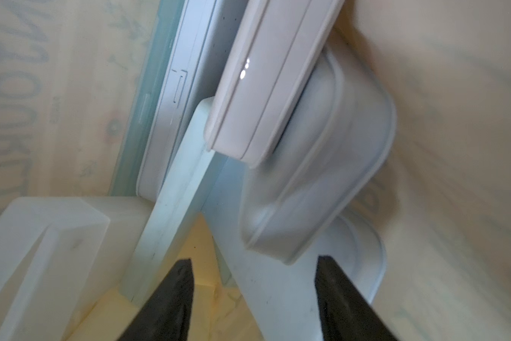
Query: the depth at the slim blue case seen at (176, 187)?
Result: Roughly 17.8 cm.
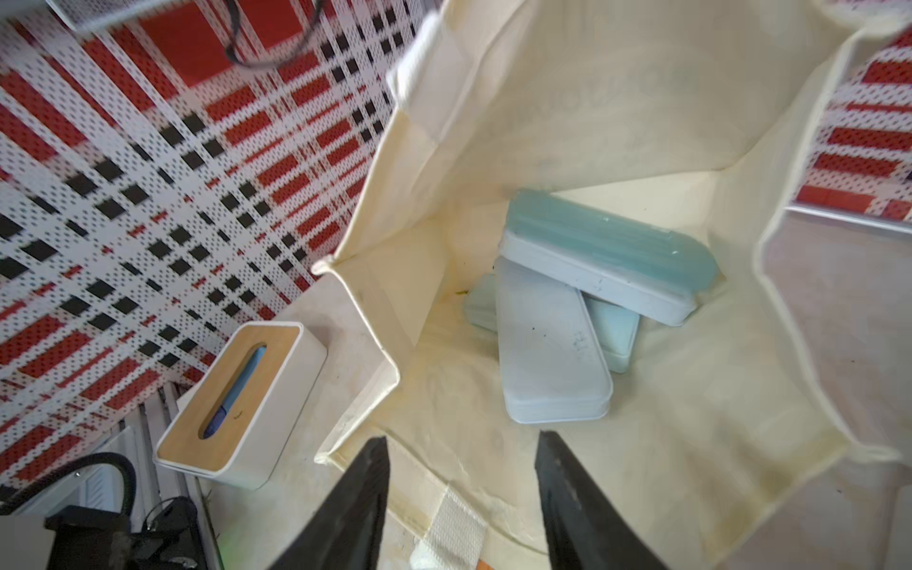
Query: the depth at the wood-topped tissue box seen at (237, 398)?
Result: Roughly 39.1 cm.
